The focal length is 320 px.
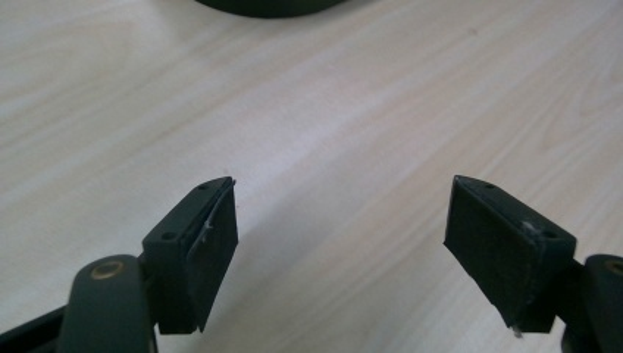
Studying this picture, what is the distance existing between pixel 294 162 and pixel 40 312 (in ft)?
0.371

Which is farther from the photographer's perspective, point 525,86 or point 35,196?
point 525,86

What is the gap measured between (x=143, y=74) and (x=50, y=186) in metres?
0.063

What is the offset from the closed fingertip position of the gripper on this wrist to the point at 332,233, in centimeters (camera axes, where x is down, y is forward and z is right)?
(1.8, 3.0, 0.0)

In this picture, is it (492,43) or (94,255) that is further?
(492,43)

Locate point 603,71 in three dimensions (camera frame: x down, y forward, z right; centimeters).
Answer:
(-6.9, 20.8, 19.1)

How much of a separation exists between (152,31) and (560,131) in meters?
0.233

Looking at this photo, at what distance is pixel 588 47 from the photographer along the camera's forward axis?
213mm

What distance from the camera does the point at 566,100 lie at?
0.194m

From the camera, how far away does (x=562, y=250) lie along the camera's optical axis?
65 millimetres

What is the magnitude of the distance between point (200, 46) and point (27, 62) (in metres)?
0.076

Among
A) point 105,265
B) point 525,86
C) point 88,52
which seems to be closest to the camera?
point 105,265

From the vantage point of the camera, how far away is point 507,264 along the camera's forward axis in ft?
0.244

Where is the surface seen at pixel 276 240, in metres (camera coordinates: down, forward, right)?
(0.028, 0.139, -0.015)

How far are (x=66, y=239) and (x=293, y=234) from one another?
0.295 feet

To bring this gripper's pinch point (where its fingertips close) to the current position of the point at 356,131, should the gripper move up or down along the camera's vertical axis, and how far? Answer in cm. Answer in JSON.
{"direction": "up", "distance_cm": 3.0}

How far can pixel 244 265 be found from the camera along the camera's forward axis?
0.438 feet

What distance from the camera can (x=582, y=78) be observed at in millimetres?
203

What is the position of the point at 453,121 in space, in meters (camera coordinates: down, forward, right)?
(-0.030, 0.175, 0.078)

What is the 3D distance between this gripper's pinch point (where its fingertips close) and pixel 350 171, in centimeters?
4.3

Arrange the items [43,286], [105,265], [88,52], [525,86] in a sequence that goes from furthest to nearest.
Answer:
[525,86], [88,52], [43,286], [105,265]

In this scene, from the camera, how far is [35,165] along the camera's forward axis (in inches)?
5.17

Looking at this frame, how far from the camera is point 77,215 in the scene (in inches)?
5.05

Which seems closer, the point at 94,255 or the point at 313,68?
the point at 94,255

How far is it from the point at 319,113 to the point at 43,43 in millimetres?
133

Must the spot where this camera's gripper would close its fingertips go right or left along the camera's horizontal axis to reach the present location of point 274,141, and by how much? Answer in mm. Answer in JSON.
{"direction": "left", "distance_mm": 28}

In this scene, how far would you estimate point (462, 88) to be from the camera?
18.3 centimetres
